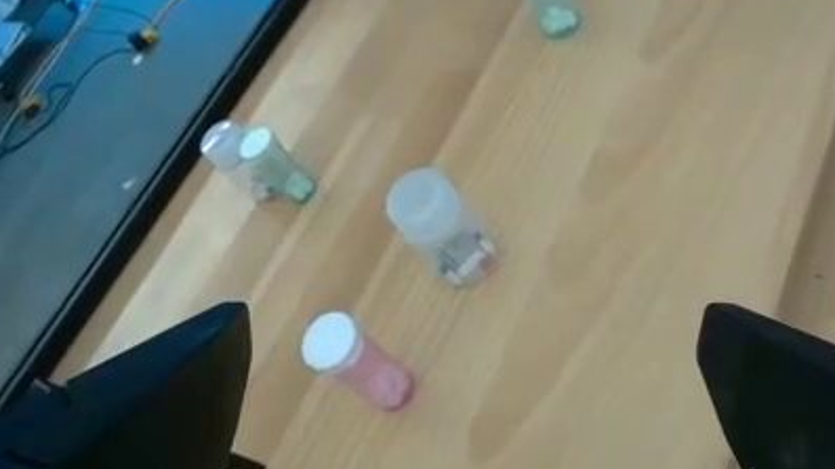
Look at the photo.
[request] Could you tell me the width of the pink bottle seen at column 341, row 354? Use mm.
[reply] 22
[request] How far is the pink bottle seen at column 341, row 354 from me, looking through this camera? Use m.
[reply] 0.28
